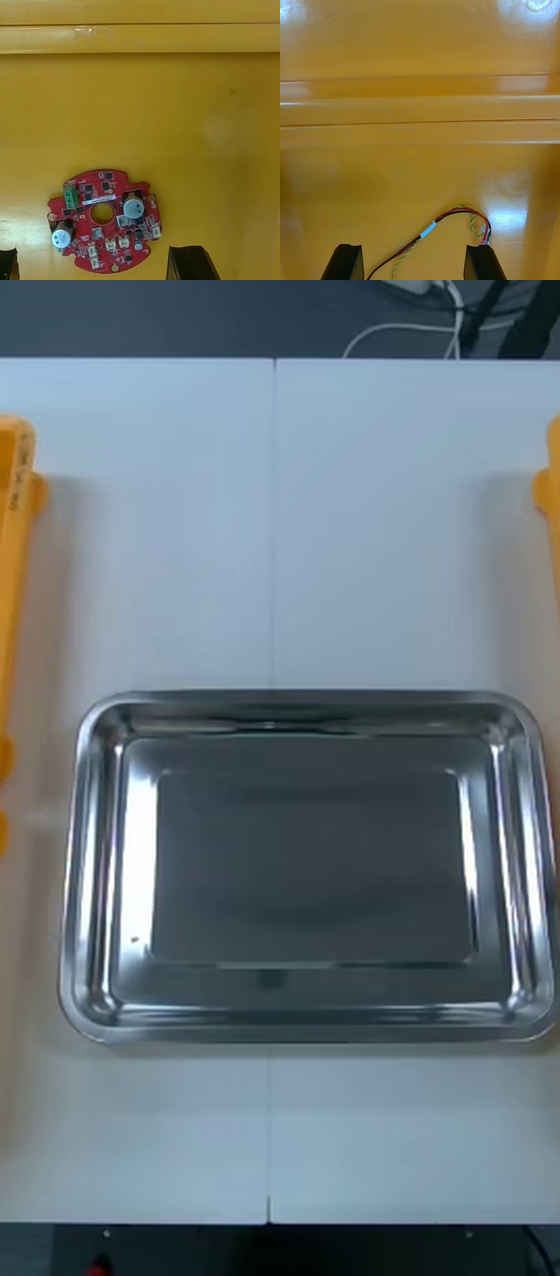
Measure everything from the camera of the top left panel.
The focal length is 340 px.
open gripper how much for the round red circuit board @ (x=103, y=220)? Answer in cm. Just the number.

8.7

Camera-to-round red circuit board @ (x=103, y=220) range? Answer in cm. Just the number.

28.0

